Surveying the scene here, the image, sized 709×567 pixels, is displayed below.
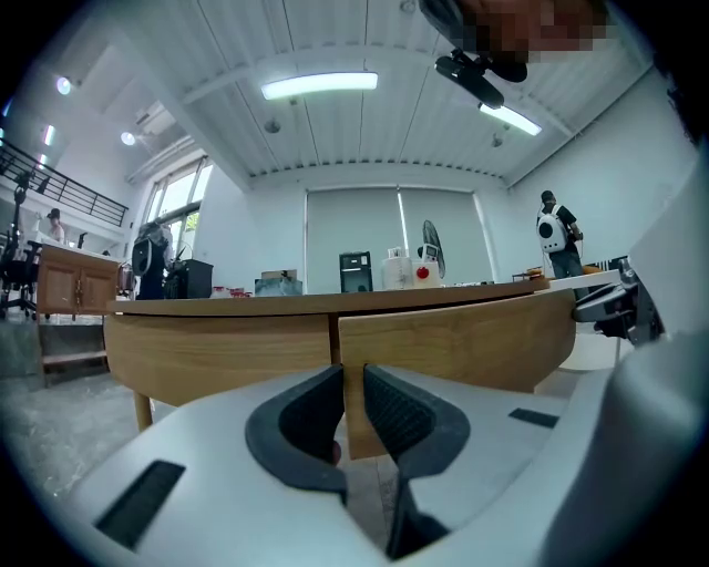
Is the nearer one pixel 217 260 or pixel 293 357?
pixel 293 357

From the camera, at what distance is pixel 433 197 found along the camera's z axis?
3043 millimetres

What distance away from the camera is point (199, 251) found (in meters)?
2.63

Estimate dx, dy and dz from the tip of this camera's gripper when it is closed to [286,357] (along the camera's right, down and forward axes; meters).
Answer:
(-0.075, 0.019, 0.041)

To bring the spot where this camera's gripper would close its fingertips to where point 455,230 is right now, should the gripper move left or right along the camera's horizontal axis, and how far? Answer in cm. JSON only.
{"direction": "right", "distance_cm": 200.2}

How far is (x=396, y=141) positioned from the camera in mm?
2252

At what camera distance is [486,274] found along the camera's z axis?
9.367ft

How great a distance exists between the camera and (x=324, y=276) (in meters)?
2.80

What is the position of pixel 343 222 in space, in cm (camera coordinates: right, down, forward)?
(-19.0, -112.0, 293.3)

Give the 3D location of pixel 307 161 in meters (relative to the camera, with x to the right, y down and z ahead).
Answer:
(-0.855, -2.237, 2.605)

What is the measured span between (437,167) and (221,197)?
179.31 inches

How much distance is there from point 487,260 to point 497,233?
0.65 m

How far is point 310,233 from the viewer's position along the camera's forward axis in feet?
9.46

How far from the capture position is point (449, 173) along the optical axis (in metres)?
2.90

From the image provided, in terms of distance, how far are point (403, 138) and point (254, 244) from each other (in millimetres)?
3124

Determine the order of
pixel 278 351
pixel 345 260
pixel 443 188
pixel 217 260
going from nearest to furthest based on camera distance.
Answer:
pixel 278 351, pixel 345 260, pixel 217 260, pixel 443 188

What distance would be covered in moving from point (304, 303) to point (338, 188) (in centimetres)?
341.5

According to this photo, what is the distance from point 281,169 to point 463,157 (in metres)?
3.52

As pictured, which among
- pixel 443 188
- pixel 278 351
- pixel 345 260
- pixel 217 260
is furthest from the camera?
pixel 443 188

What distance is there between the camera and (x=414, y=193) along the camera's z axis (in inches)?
120.05

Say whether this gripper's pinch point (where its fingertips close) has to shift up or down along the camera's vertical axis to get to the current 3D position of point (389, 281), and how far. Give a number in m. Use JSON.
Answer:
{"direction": "up", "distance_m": 0.057}

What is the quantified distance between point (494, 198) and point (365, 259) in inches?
138.46

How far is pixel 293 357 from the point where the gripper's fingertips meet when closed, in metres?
0.08

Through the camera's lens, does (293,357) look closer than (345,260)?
Yes

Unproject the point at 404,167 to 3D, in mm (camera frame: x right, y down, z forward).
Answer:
(994, -2292, 2858)

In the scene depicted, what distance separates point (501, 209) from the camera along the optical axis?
2868mm
